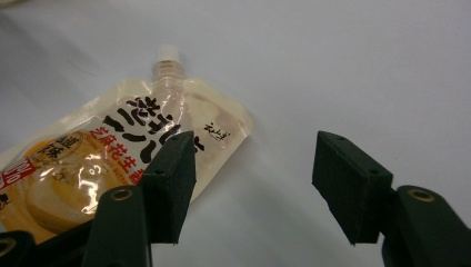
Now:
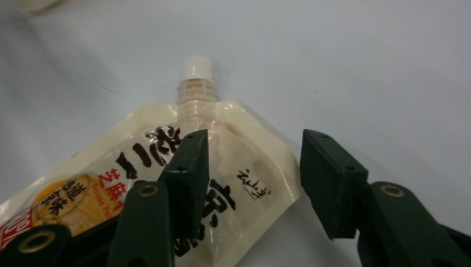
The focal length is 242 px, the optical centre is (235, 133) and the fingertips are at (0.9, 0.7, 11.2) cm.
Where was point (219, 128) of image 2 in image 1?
[187, 98]
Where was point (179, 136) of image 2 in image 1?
[155, 103]
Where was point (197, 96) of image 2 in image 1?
[168, 73]
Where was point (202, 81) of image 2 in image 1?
[173, 63]
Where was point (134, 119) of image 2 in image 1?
[116, 92]
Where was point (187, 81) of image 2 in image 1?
[160, 63]
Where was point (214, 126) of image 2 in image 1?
[184, 96]
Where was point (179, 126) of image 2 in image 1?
[155, 96]
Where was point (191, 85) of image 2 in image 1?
[164, 65]
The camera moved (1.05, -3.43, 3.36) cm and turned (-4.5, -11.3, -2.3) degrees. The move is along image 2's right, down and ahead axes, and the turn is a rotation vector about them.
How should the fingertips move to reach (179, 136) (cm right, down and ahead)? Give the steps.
Match in image 1: (155, 103)
Lens distortion: small
Corrected for the turn = (155, 103) rotated by (4.5, 11.3, 2.3) degrees = (206, 83)
Parallax in y = 83 - 136 = -53 px
Pixels from centre = 83 - 133 = -50 px
Depth = (focal length * move down - pixels from centre * move ahead) / parallax = (242 * (-3.43) - (-50) * 3.36) / (-53) = (-830.06 - (-168)) / (-53) = -662.06 / (-53) = 12.5 cm
Right of the camera = (x - centre x) * depth / focal length = (179 - 235) * 12.5 / 242 = -2.9 cm
Down from the camera = (y - centre y) * depth / focal length = (136 - 133) * 12.5 / 242 = 0.2 cm
From the fingertips = (right, down, depth) - fingertips = (-2.9, 0.2, 12.5) - (0.9, 0.7, 11.2) = (-3.8, -0.5, 1.3) cm
Would the fingertips close on that exact spot? maybe
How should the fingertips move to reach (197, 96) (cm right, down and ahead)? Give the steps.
Match in image 1: (168, 73)
Lens distortion: small
Corrected for the turn = (168, 73) rotated by (4.5, 11.3, 2.3) degrees = (219, 53)
Parallax in y = 53 - 96 = -43 px
Pixels from centre = 53 - 133 = -80 px
Depth = (focal length * move down - pixels from centre * move ahead) / parallax = (242 * (-3.43) - (-80) * 3.36) / (-43) = (-830.06 - (-268.8)) / (-43) = -561.26 / (-43) = 13.1 cm
Right of the camera = (x - centre x) * depth / focal length = (197 - 235) * 13.1 / 242 = -2.1 cm
Down from the camera = (y - centre y) * depth / focal length = (96 - 133) * 13.1 / 242 = -2.0 cm
From the fingertips = (right, down, depth) - fingertips = (-2.1, -2.0, 13.1) - (0.9, 0.7, 11.2) = (-3.0, -2.7, 1.9) cm
Would the fingertips close on that exact spot? no
